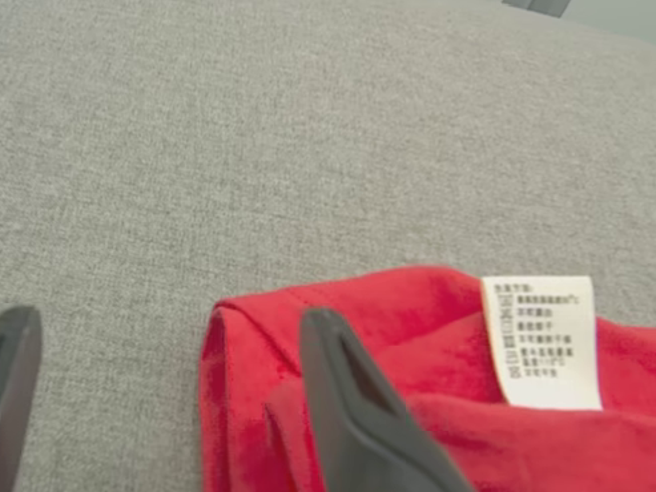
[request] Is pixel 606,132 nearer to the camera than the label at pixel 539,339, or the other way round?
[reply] Going with the label at pixel 539,339.
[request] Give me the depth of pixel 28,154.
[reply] Close to 19.5 centimetres.
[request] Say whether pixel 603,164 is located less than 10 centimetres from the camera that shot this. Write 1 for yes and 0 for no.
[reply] 0
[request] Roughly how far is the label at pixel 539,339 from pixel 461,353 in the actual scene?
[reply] It's about 1.8 centimetres.
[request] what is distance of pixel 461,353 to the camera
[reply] 15.2 centimetres.
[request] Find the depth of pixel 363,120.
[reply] Maybe 26.5 centimetres.
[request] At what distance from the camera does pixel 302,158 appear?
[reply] Pixel 302,158 sits about 23.5 centimetres away.
